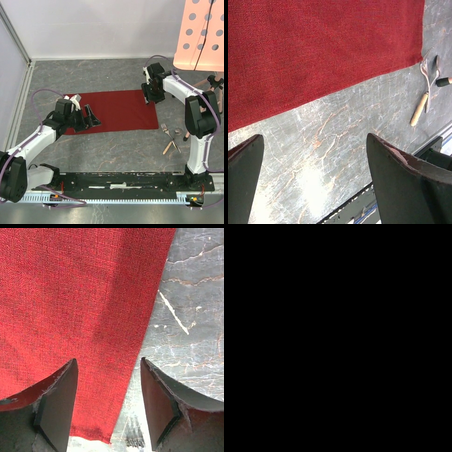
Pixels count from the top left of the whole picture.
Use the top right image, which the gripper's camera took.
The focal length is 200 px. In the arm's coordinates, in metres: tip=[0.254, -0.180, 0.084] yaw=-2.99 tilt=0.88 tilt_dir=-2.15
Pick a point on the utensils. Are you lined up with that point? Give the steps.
Utensils: at (427, 79)
Going straight down, the gripper lands at: (268, 116)
Error right in the picture ≈ 0.364 m
Error up in the picture ≈ 0.010 m
Picture right, in the arm's axes = (cos(yaw), sin(yaw)) = (cos(-2.99), sin(-2.99)) = (-0.989, -0.151)
Picture up, in the arm's axes = (-sin(yaw), cos(yaw)) = (0.151, -0.989)
Move = error right · picture right + error up · picture up = 0.364 · (-0.989, -0.151) + 0.010 · (0.151, -0.989) = (-0.358, -0.065) m
Target = tip + move = (0.254, -0.180) + (-0.358, -0.065) = (-0.104, -0.245) m
Length of the move = √((-0.358)² + (-0.065)²) = 0.364 m
Lined up (within 0.02 m)? 0.364 ≥ 0.02, so no
